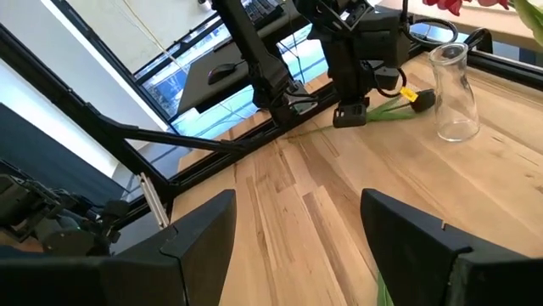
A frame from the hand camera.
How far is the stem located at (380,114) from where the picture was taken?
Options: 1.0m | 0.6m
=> 0.6m
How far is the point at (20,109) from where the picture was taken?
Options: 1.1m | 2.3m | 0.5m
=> 2.3m
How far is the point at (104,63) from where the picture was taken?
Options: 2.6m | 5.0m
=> 2.6m
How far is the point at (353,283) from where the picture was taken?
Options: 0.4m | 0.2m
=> 0.4m
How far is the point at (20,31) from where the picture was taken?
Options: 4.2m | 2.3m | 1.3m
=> 2.3m
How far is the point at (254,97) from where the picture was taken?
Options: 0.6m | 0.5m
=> 0.6m
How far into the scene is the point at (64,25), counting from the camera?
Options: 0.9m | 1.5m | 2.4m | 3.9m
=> 2.4m
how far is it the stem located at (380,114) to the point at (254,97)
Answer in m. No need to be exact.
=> 0.3m
